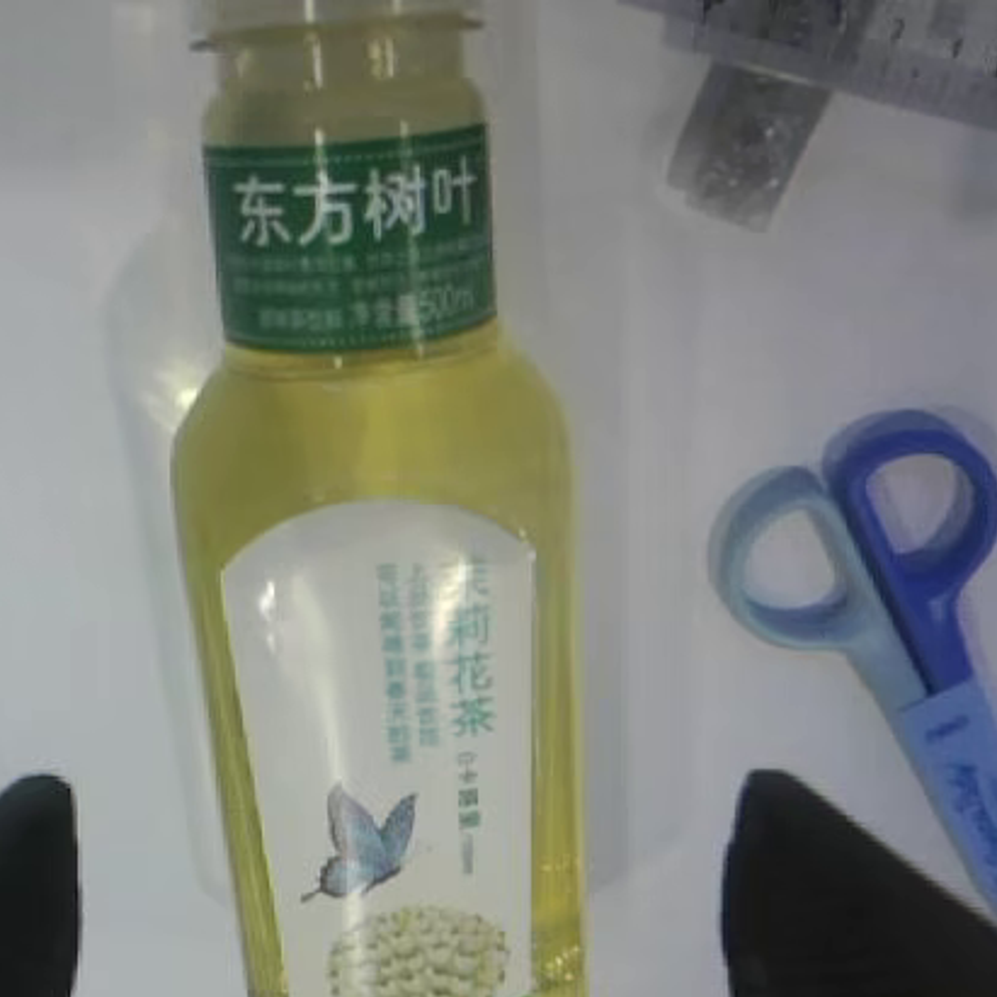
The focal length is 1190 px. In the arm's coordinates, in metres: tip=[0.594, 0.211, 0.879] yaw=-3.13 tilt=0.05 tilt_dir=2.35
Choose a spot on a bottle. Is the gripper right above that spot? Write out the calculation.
Bottle: at (372, 449)
Where the gripper would land: (388, 639)
Gap right in the image ≈ -0.003 m
Gap up in the image ≈ 0.026 m
Image right, in the arm's axes = (cos(yaw), sin(yaw)) = (cos(-3.13), sin(-3.13)) = (-1.000, -0.012)
Image up, in the arm's axes = (-sin(yaw), cos(yaw)) = (0.012, -1.000)
Move = gap right × image right + gap up × image up = -0.003 × (-1.000, -0.012) + 0.026 × (0.012, -1.000) = (0.003, -0.026) m
Goal = tip + move = (0.594, 0.211) + (0.003, -0.026) = (0.597, 0.185) m
Length of the move = √(0.003² + (-0.026)²) = 0.026 m
Lined up (within 0.02 m)? 0.026 ≥ 0.02, so no
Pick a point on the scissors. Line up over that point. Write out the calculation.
Scissors: at (891, 612)
Where the gripper would land: (388, 639)
Gap right in the image ≈ 0.099 m
Gap up in the image ≈ -0.026 m, ignoring height (the point only appears above the landing spot because of the viewpoint)
Image right, in the arm's axes = (cos(yaw), sin(yaw)) = (cos(-3.13), sin(-3.13)) = (-1.000, -0.012)
Image up, in the arm's axes = (-sin(yaw), cos(yaw)) = (0.012, -1.000)
Move = gap right × image right + gap up × image up = 0.099 × (-1.000, -0.012) + (-0.026) × (0.012, -1.000) = (-0.099, 0.025) m
Goal = tip + move = (0.594, 0.211) + (-0.099, 0.025) = (0.495, 0.236) m
Length of the move = √((-0.099)² + 0.025²) = 0.102 m
Lined up before moving (within 0.02 m)? 0.102 ≥ 0.02, so no
